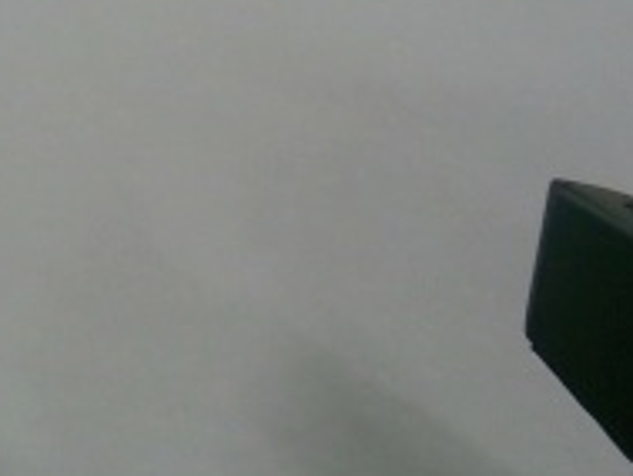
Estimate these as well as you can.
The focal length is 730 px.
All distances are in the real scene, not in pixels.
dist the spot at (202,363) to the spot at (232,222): 3.5 centimeters
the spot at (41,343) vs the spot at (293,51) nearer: the spot at (41,343)
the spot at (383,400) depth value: 14.8 centimeters
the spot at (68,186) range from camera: 17.4 centimeters
